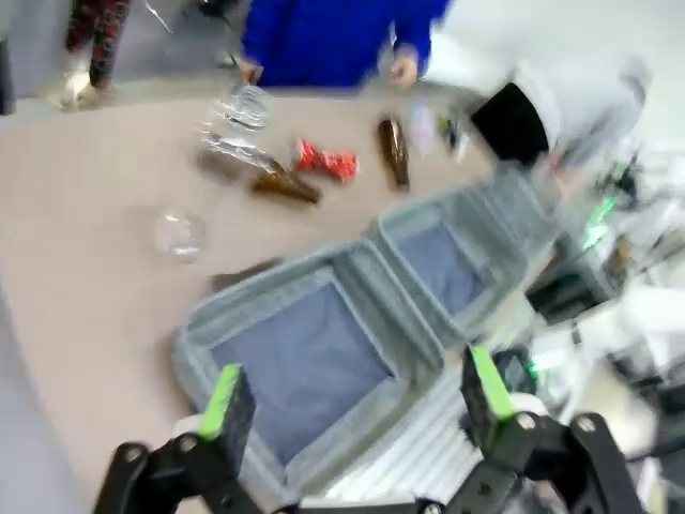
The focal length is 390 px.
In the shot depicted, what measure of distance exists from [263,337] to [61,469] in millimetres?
283

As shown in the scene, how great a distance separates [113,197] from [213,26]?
225.3 cm

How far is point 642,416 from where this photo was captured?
3.091 feet

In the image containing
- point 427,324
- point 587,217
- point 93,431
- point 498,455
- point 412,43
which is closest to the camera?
point 498,455

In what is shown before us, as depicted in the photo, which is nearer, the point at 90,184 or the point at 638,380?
the point at 90,184

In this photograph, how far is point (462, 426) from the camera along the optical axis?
732 millimetres

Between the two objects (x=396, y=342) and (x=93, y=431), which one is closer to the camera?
(x=93, y=431)

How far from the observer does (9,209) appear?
0.338 metres

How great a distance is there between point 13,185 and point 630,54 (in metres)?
3.660

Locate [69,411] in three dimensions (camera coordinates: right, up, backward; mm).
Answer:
(-277, -150, -302)

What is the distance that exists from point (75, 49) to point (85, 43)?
0.062m

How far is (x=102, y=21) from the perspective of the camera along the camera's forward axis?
3.378 ft

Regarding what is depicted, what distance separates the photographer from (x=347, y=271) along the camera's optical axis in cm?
54.9

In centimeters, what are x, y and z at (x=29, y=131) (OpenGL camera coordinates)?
(-43.3, 18.2, -38.7)

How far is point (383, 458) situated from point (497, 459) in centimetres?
60.3

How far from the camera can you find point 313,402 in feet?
1.479

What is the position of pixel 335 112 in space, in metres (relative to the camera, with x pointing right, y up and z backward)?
(-0.015, 0.311, -0.766)

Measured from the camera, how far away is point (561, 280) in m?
2.087

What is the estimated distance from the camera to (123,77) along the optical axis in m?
1.545

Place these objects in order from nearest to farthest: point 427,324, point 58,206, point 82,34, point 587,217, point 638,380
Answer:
point 58,206, point 427,324, point 638,380, point 82,34, point 587,217

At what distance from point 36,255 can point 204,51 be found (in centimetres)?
205.3

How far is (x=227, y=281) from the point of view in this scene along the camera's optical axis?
1.536ft

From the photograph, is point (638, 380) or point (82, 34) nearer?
point (638, 380)
